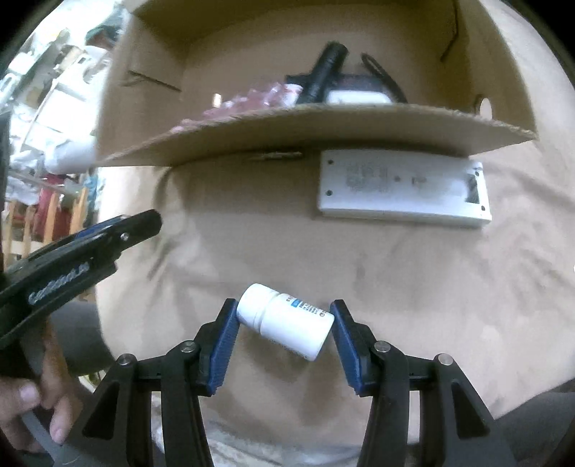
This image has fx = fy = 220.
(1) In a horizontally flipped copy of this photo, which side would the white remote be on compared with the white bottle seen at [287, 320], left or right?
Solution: left
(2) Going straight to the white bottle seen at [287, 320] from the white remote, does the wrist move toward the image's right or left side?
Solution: left
